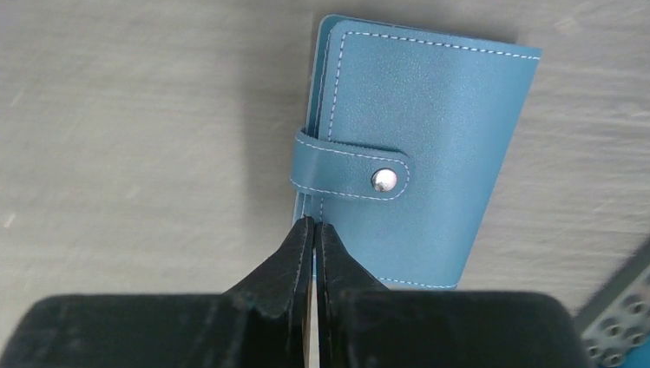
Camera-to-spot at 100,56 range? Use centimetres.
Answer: 13.6
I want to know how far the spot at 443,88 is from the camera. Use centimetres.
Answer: 12.9
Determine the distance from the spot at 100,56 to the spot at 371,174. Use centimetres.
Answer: 10.9
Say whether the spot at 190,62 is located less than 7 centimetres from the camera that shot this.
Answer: No
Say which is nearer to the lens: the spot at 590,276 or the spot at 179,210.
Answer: spot at 179,210
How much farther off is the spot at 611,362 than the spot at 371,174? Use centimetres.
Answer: 6.1
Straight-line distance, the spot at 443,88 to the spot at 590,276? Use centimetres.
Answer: 14.0
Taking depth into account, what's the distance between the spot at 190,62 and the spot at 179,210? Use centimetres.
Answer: 6.3
